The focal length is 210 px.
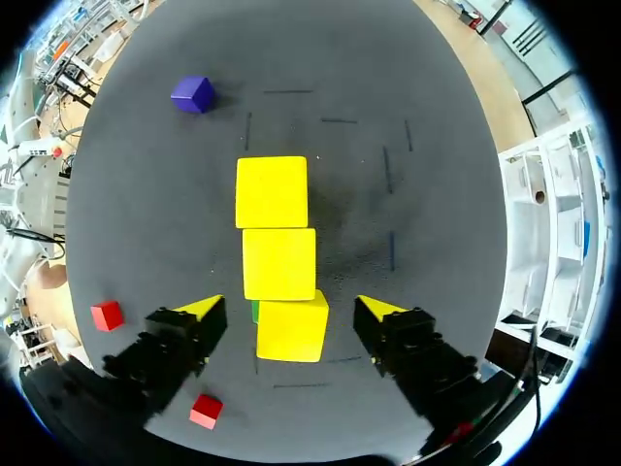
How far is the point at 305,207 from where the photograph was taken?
85mm

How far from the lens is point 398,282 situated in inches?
6.74

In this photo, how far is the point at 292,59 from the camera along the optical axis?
0.179m

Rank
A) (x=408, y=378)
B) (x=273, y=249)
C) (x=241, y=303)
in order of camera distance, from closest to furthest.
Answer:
(x=408, y=378) < (x=273, y=249) < (x=241, y=303)

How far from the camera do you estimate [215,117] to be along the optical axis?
175 mm

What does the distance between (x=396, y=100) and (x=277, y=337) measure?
24.5 centimetres

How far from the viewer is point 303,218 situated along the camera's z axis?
0.084m

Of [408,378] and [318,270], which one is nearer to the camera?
[408,378]

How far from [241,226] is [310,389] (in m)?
0.195

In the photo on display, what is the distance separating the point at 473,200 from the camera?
0.575 ft

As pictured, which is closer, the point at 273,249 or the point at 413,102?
the point at 273,249

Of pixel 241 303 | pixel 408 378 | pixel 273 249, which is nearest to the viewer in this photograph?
pixel 408 378

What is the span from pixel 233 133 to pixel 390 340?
0.646ft

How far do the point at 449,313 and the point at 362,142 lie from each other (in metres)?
0.211

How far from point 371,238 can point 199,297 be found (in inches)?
6.53

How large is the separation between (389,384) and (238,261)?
0.220 metres

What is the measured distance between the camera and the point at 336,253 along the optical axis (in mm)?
172

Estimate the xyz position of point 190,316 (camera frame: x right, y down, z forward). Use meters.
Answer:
(-0.043, 0.036, 0.068)

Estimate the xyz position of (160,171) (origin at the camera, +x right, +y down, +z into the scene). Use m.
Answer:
(-0.141, -0.057, 0.172)

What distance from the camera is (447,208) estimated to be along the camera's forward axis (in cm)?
17.4

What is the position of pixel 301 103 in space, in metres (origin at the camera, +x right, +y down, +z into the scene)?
(0.004, -0.121, 0.177)

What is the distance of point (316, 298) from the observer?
0.094 m

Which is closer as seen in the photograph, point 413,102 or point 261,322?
point 261,322
